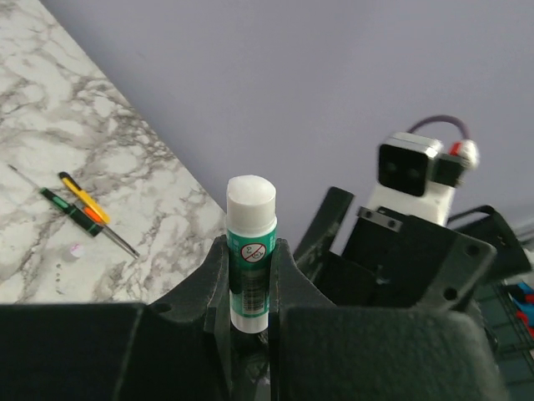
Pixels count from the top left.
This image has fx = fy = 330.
* **width across the glue stick @ 251,195:** 1.6 cm.
* **the green-handled screwdriver @ 69,209 depth value:** 47.6 cm.
* **range to the glue stick @ 251,195:** 11.3 cm.
